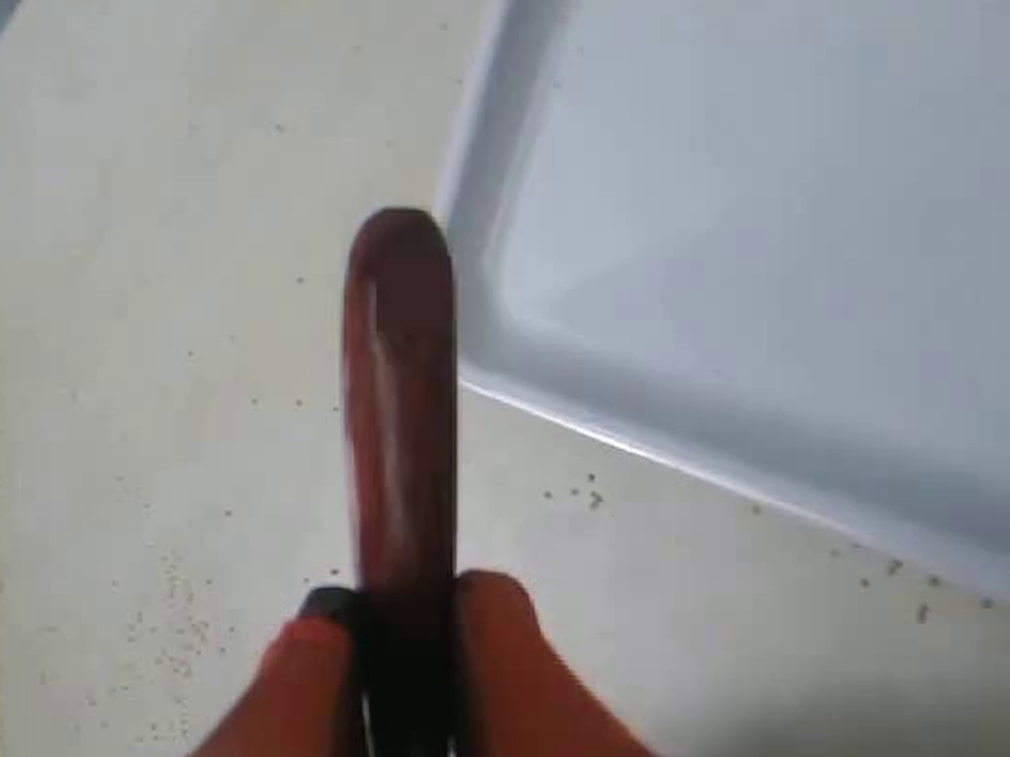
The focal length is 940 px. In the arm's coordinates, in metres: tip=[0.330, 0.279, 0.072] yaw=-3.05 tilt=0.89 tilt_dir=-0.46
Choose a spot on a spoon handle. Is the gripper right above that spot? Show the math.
Spoon handle: pixel (398, 392)
Spot straight below the gripper: (735, 604)
Offset right in the picture ≈ 0.020 m (as if seen from straight overhead; perspective puts the point's pixel left of the landing spot)
Offset up in the picture ≈ 0.033 m
Picture right, in the arm's axes = (cos(yaw), sin(yaw)) = (cos(-3.05), sin(-3.05)) = (-0.996, -0.091)
Picture up, in the arm's axes = (-sin(yaw), cos(yaw)) = (0.091, -0.996)
Move = offset right * picture right + offset up * picture up = 0.020 * (-0.996, -0.091) + 0.033 * (0.091, -0.996) = (-0.017, -0.035) m
New position = tip + move = (0.330, 0.279) + (-0.017, -0.035) = (0.313, 0.244) m
Distance to move = sqrt((-0.017)^2 + (-0.035)^2) = 0.039 m
Lined up (within 0.02 m)? 0.039 >= 0.02, so no
